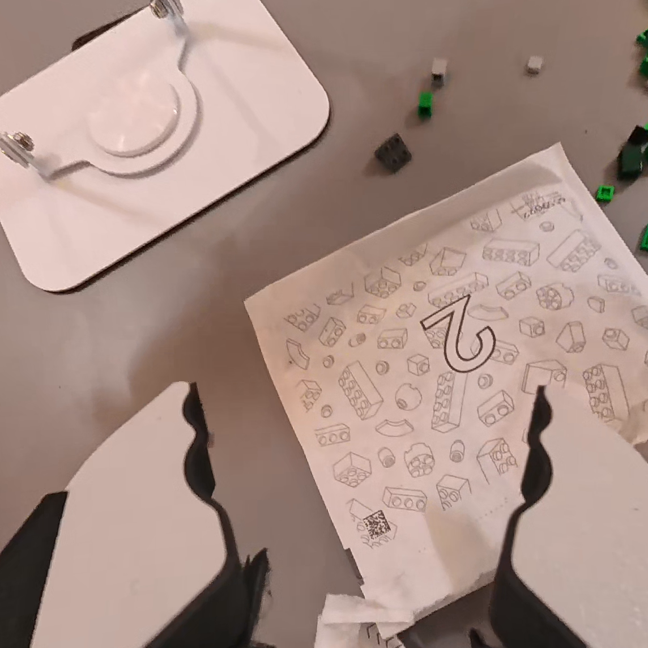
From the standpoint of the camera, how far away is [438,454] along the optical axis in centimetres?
20.6

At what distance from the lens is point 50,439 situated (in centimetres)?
28.2

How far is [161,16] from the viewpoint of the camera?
0.36m

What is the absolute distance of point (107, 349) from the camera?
0.30m

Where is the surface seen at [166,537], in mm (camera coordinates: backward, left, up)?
(-73, 26, -37)

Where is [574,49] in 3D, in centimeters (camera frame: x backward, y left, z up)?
(-30.7, -15.8, 16.1)

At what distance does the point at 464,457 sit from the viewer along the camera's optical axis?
19.9cm

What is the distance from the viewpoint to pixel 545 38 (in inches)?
12.40

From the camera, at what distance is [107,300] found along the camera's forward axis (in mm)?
311

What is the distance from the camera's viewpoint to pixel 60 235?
0.33 m

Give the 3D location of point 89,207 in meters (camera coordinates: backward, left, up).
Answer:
(-0.337, 0.149, 0.067)

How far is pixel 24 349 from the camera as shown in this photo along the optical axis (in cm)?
31.0
